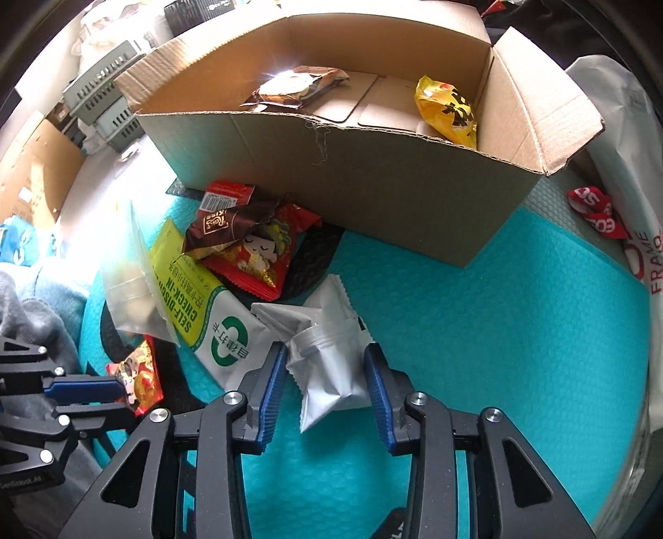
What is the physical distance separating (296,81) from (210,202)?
15.4 centimetres

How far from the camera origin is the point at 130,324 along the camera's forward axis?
5.17 inches

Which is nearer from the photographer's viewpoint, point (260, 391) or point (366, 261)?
point (260, 391)

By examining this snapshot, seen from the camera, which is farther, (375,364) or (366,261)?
(366,261)

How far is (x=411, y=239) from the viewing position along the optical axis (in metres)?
0.14

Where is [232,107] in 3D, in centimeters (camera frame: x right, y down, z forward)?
(-9.2, -17.1, 19.3)

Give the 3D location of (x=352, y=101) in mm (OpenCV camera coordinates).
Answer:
(25, -177, 202)

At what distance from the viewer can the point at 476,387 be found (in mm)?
116

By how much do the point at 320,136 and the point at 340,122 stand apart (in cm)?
13.8

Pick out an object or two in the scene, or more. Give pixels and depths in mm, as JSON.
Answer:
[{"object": "open cardboard box", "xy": [372, 191], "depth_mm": 109}, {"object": "teal mat", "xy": [518, 311], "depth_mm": 127}, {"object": "crumpled silver packet", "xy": [332, 373], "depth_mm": 98}]

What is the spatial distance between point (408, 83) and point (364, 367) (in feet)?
0.97

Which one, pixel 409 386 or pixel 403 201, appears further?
pixel 403 201

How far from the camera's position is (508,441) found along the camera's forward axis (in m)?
0.05

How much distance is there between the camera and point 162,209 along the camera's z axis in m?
0.18

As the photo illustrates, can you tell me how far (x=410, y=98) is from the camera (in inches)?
7.93

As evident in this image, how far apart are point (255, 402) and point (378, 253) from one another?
110mm

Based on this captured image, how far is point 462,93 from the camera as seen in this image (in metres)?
0.20

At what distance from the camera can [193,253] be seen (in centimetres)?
12.3
